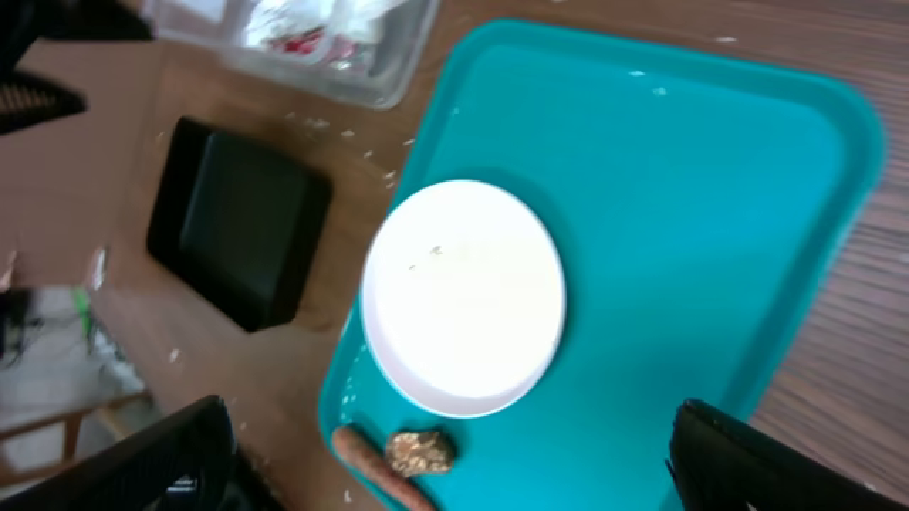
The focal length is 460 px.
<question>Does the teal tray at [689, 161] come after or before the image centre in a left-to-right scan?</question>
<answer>after</answer>
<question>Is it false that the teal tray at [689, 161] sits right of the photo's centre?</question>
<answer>no</answer>
